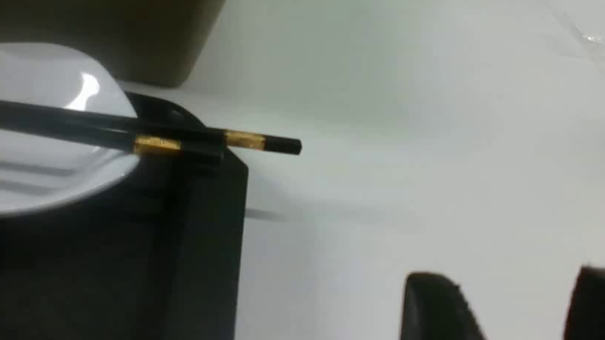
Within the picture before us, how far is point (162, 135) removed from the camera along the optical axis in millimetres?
313

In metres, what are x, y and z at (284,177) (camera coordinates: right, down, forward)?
(-0.010, 0.004, 0.372)

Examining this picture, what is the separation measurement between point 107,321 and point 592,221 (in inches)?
11.35

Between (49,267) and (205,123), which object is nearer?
(49,267)

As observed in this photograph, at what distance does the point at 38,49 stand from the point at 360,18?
29.1 centimetres

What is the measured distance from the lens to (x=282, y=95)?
44.0 cm

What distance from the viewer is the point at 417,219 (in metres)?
0.372

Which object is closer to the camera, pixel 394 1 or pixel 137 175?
pixel 137 175

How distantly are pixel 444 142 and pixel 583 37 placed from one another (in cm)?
28.4

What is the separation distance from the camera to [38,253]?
28.7 centimetres

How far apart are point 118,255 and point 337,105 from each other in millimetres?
200

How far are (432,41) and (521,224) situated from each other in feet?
0.721

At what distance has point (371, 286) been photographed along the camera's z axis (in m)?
0.324

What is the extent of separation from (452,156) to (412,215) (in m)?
0.074

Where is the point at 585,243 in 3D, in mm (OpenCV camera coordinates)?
(159, 41, 392)

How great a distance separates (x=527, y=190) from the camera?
420mm

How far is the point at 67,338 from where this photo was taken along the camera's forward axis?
0.259 metres

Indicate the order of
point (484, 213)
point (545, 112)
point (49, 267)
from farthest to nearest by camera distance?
1. point (545, 112)
2. point (484, 213)
3. point (49, 267)

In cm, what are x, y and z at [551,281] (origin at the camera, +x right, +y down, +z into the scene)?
(12.8, 5.8, 35.8)

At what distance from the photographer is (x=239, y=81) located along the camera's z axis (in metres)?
0.440

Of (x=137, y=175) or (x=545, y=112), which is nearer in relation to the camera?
(x=137, y=175)

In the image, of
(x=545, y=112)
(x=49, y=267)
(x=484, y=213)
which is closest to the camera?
(x=49, y=267)

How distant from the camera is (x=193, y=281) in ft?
0.875
